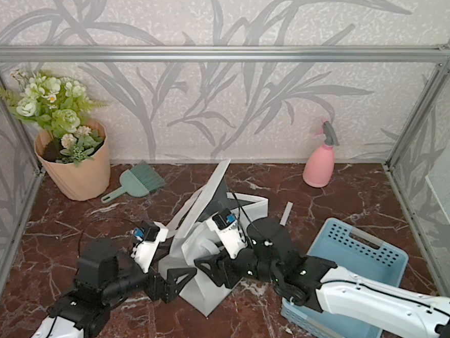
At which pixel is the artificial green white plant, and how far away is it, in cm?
(61, 118), 93.2 cm
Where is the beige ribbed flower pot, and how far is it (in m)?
(89, 180), 1.037 m
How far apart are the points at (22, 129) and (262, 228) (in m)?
0.847
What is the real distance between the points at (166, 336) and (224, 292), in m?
0.170
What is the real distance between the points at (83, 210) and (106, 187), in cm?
9.9
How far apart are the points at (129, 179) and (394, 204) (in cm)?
82.5
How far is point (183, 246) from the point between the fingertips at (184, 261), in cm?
4.3
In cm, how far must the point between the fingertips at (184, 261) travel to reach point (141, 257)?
11.2
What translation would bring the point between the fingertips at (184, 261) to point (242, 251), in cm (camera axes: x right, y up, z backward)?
11.4, 2.8, 5.1
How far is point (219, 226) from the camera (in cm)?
72.0
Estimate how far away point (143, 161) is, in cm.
123.0
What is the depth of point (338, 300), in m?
0.565
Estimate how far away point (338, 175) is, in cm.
120.4
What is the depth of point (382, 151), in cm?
125.0
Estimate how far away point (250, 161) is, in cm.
125.7
